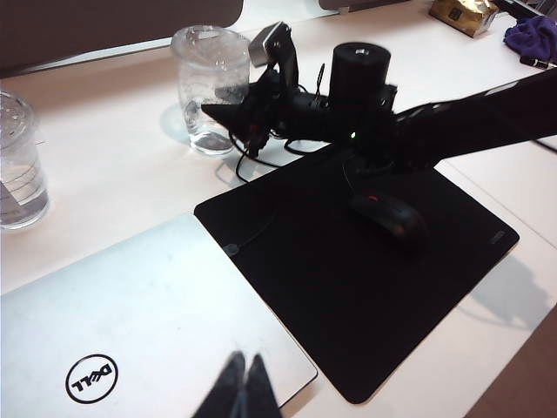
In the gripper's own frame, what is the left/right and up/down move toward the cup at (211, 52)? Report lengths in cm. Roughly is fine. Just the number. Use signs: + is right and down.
-8, -2

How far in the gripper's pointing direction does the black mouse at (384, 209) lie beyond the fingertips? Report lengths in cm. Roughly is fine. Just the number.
39

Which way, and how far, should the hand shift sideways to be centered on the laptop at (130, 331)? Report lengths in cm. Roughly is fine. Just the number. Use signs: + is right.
-14

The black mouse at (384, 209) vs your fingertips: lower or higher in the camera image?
higher

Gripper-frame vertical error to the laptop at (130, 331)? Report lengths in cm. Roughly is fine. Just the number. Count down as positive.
20

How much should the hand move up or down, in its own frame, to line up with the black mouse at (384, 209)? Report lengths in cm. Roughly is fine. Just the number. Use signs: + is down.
17

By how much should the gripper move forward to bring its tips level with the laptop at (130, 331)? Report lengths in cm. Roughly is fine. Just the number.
20

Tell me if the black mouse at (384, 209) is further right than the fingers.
yes

